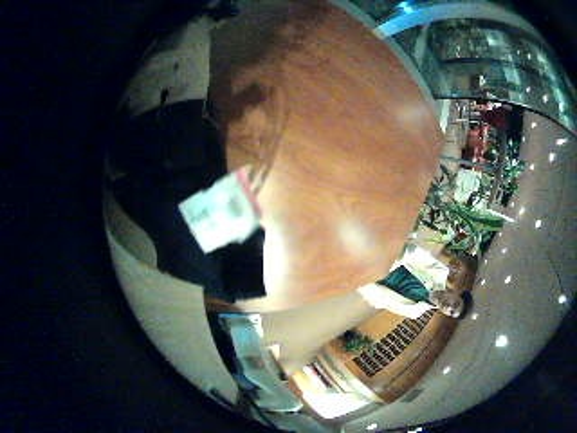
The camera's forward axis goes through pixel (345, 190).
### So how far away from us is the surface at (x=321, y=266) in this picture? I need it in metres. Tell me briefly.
0.26 m or so.

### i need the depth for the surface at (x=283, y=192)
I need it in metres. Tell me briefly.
Around 0.17 m.

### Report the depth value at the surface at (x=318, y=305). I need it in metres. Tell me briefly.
Estimated at 1.57 m.

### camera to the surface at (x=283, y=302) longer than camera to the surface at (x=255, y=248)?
Yes.

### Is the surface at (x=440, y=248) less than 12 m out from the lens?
Yes.

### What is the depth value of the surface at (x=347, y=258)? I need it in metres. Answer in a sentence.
That's 0.29 m.

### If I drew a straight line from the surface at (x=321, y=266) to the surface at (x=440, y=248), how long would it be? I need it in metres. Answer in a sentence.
They're about 7.49 m apart.

